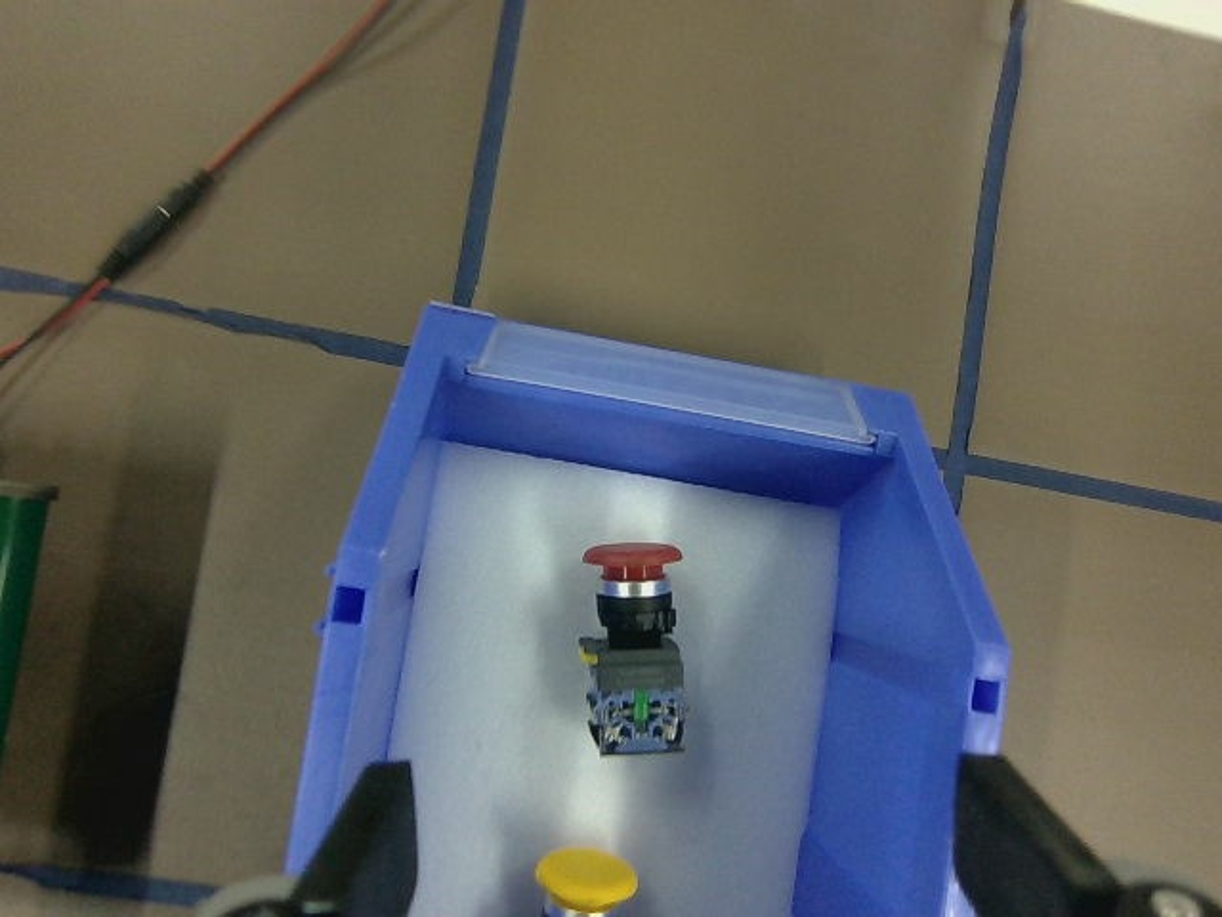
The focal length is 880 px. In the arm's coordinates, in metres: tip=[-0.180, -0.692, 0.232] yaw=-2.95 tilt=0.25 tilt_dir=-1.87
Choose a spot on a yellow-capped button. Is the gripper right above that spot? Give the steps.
Yellow-capped button: pixel (587, 879)
Where the gripper would land: (597, 675)
Offset right in the image ≈ -0.004 m
Offset up in the image ≈ -0.076 m
Image right, in the arm's axes = (cos(yaw), sin(yaw)) = (cos(-2.95), sin(-2.95)) = (-0.982, -0.190)
Image up, in the arm's axes = (-sin(yaw), cos(yaw)) = (0.190, -0.982)
Move = offset right × image right + offset up × image up = -0.004 × (-0.982, -0.190) + (-0.076) × (0.190, -0.982) = (-0.011, 0.075) m
Target = tip + move = (-0.180, -0.692) + (-0.011, 0.075) = (-0.191, -0.617) m
Distance to move = √((-0.011)² + 0.075²) = 0.076 m
Lined up (within 0.02 m)? 0.076 ≥ 0.02, so no
